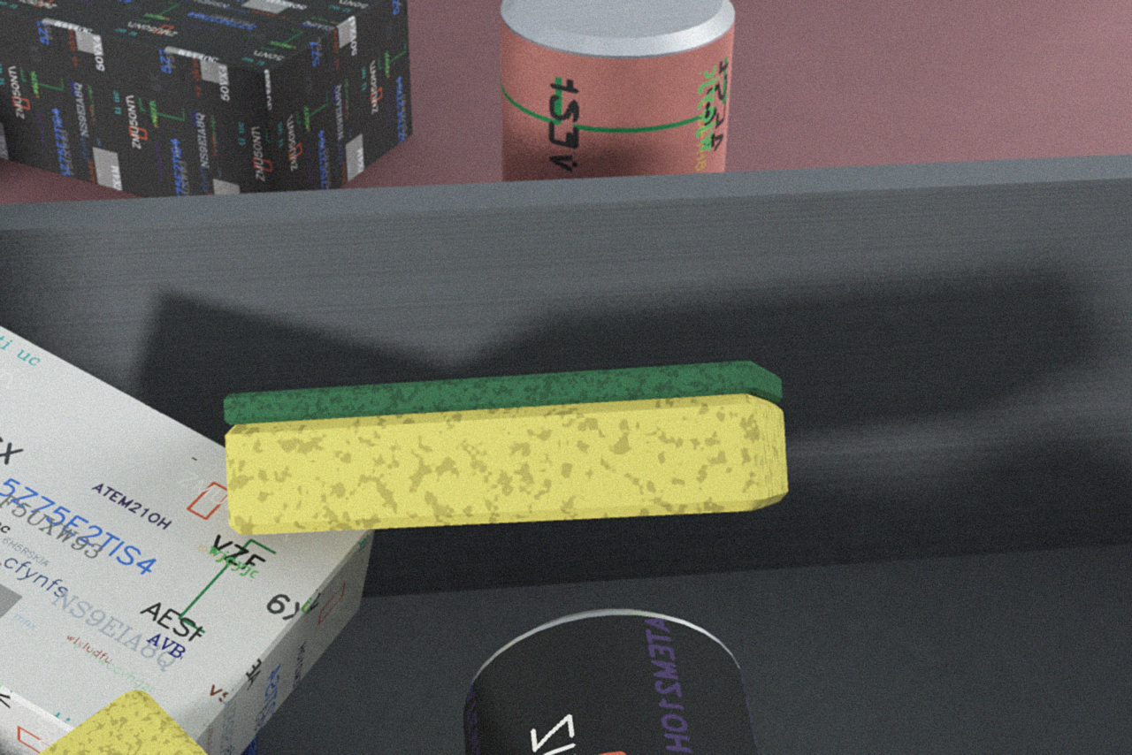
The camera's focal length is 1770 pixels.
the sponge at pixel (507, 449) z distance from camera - 13.0 in
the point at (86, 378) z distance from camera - 14.5 in
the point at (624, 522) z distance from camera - 18.6 in
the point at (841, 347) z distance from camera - 17.8 in
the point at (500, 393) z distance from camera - 13.1 in
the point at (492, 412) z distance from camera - 13.1 in
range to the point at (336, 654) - 18.0 in
